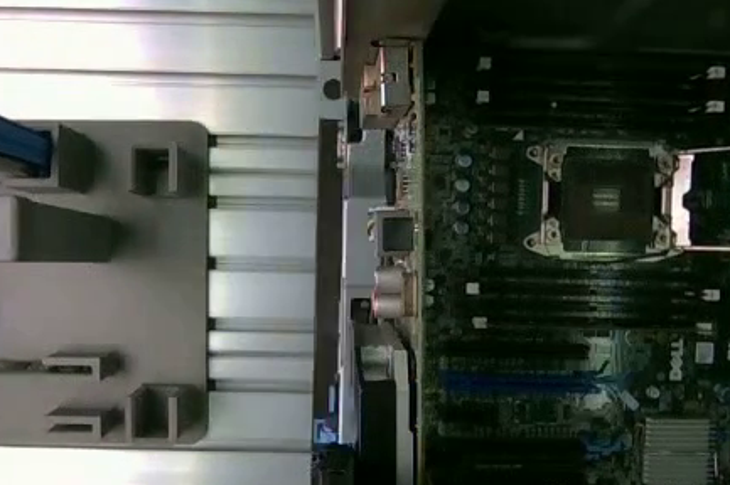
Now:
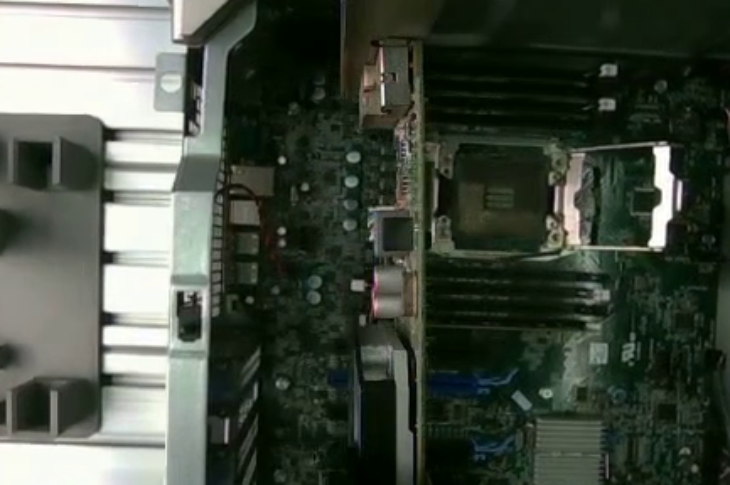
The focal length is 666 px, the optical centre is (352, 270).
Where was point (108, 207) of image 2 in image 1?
[212, 213]
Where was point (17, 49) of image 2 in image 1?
[122, 57]
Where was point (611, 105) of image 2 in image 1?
[719, 107]
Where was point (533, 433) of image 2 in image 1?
[642, 432]
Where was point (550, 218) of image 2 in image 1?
[657, 219]
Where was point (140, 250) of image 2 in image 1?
[244, 255]
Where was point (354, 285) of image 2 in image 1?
[469, 288]
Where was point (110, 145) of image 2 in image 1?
[213, 151]
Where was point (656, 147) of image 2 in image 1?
out of view
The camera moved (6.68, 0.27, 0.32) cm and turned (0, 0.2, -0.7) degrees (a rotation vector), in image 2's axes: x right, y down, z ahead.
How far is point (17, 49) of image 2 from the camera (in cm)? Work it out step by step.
Match in image 1: (122, 57)
Lens distortion: small
Without the rotation = (122, 57) rotated by (0, -0.2, 0.7) degrees = (122, 54)
Parallax in x = 122 − 17 = 105 px
Pixels from centre = 122 − 352 = -230 px
Depth = (focal length × move right − pixels from centre × move ahead) / parallax = (666 × 6.68 − (-230) × 0.32) / 105 = (4448.88 − (-73.6)) / 105 = 4522.48 / 105 = 43.1 cm
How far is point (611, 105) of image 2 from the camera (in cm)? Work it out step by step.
Match in image 1: (719, 107)
Lens distortion: small
Without the rotation = (719, 107) rotated by (0, -0.2, 0.7) degrees = (718, 112)
Parallax in x = 718 − 611 = 107 px
Pixels from centre = 718 − 352 = 366 px
Depth = (focal length × move right − pixels from centre × move ahead) / parallax = (666 × 6.68 − 366 × 0.32) / 107 = (4448.88 − 117.12) / 107 = 4331.76 / 107 = 40.5 cm
